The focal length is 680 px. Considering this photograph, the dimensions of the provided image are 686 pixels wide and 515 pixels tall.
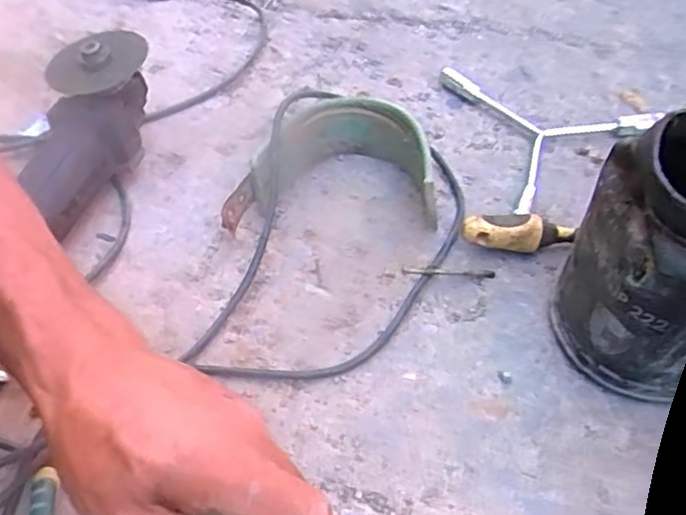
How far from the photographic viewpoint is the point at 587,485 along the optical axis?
46.3 centimetres

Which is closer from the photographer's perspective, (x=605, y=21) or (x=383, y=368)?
(x=383, y=368)

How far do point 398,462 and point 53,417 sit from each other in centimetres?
25.3

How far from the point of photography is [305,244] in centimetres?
60.3

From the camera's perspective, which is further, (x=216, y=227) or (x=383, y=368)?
(x=216, y=227)

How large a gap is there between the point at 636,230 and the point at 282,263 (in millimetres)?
286

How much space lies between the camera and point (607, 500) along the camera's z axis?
0.455m

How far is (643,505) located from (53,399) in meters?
0.374

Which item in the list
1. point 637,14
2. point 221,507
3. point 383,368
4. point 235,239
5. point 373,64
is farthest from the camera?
point 637,14

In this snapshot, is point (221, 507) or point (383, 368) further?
point (383, 368)

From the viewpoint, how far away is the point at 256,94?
0.756 metres

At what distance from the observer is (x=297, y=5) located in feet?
2.908

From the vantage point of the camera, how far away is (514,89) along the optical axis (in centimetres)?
75.7

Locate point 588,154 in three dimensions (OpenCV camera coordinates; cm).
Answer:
(24.6, -10.3, 68.6)

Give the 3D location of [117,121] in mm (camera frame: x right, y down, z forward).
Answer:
(-200, -121, 608)

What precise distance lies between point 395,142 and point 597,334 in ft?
0.850

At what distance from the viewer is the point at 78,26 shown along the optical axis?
83.3 centimetres

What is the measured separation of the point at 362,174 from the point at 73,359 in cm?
41.6

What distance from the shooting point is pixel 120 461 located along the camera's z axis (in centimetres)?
27.3

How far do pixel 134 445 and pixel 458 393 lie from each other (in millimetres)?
290

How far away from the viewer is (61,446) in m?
0.288

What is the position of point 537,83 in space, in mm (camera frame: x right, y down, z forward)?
(219, -197, 770)

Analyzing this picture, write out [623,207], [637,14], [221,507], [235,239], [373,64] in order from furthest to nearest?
[637,14], [373,64], [235,239], [623,207], [221,507]
